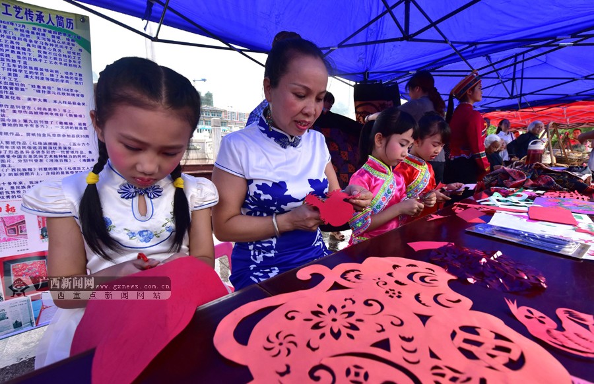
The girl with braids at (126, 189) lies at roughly 729 mm from the camera.
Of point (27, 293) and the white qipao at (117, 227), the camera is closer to the white qipao at (117, 227).
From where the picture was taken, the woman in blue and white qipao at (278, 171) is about 897 mm away.
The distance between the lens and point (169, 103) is 654 mm.
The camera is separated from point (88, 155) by 1329 mm.
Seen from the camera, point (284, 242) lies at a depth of 908 mm.
